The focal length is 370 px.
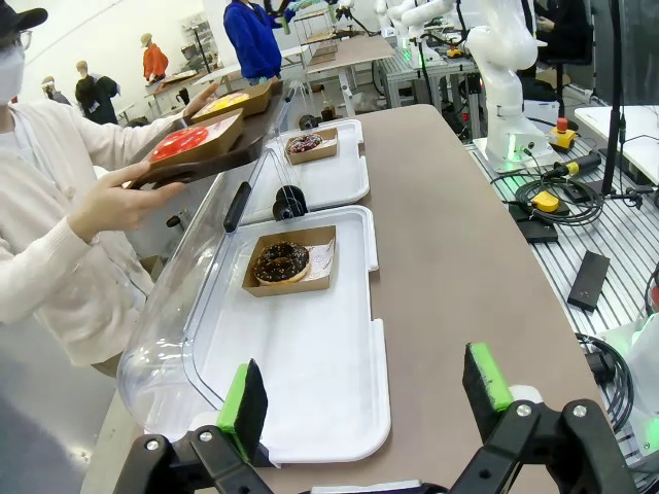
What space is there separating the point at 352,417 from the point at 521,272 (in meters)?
0.316

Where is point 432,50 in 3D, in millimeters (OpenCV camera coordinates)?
(755, -1464, 2367)

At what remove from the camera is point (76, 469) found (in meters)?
1.249

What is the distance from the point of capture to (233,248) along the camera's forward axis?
0.681 meters

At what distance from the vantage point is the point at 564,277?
0.637m

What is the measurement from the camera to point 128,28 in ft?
11.626

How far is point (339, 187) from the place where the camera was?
77.8cm

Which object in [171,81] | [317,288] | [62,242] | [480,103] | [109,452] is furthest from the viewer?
[171,81]

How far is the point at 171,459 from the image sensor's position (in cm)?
8.3

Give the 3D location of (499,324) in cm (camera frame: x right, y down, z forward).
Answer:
(21.9, 9.2, 43.8)

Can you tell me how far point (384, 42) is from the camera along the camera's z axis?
2.459 m

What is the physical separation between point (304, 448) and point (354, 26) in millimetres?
4087

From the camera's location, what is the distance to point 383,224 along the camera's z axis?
0.658m

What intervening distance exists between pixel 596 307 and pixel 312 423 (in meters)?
0.541

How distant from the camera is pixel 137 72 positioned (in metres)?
3.912

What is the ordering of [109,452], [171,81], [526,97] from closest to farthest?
1. [109,452]
2. [526,97]
3. [171,81]

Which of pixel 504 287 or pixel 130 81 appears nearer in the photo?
pixel 504 287

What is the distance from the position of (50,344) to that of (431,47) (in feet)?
11.683

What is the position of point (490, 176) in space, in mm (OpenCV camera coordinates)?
(450, -212, 960)

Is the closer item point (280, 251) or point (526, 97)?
point (280, 251)

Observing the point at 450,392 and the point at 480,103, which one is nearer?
the point at 450,392

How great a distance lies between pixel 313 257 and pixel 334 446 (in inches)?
12.58

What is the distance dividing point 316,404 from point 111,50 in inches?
198.06
